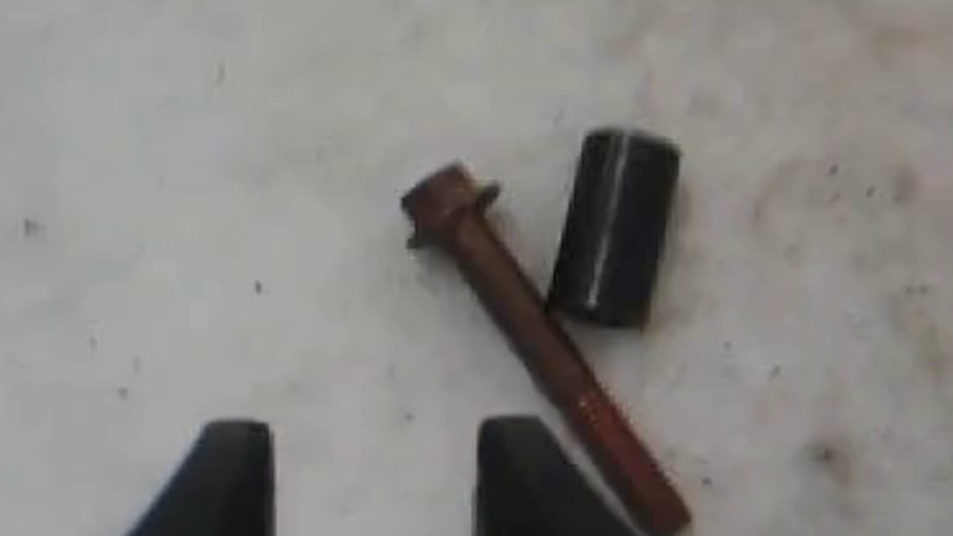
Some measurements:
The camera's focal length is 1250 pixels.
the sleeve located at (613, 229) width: 0.017 m
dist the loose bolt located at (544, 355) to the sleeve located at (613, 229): 0.025 m
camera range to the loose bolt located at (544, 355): 0.220 m
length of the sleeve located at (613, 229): 0.035 m
